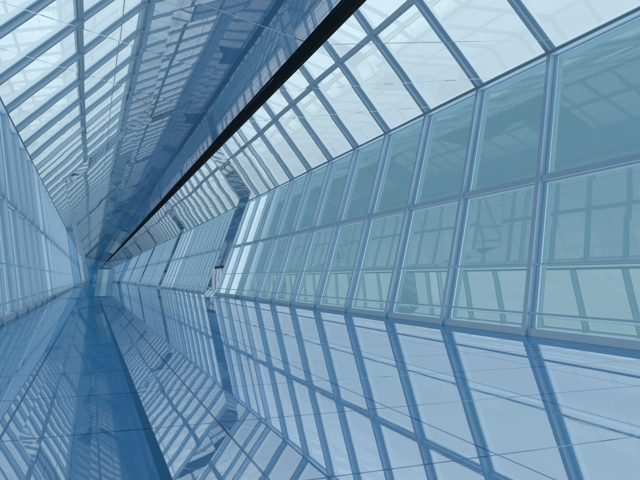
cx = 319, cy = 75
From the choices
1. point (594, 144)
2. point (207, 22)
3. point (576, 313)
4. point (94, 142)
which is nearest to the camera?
point (207, 22)

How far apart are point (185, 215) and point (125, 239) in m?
15.9

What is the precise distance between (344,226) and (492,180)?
16521 mm

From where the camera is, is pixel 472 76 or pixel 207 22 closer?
pixel 207 22

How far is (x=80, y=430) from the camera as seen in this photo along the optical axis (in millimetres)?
2601

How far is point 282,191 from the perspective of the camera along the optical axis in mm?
40739

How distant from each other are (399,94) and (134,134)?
253 inches

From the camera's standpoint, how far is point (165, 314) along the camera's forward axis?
1103cm

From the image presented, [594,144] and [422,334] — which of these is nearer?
[422,334]

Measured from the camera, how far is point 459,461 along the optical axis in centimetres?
219

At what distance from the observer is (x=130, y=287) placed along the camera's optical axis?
45.9 metres

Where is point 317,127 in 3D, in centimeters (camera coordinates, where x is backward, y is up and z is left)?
(-1212, -121, 6)

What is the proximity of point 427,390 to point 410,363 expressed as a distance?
4.19 feet

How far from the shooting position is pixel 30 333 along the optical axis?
7.11 metres

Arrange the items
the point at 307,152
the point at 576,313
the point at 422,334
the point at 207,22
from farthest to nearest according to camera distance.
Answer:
the point at 576,313, the point at 307,152, the point at 422,334, the point at 207,22

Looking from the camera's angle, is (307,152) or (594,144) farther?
(594,144)

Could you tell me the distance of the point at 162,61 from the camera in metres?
8.28

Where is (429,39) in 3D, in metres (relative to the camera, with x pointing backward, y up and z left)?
(-7.44, 0.51, -1.54)

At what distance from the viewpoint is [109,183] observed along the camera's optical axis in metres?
19.4

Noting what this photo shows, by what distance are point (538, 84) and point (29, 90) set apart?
49205mm

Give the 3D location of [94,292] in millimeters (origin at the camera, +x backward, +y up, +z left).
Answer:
(-27294, -11229, 11621)

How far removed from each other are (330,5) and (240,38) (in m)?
1.65

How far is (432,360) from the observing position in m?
4.97
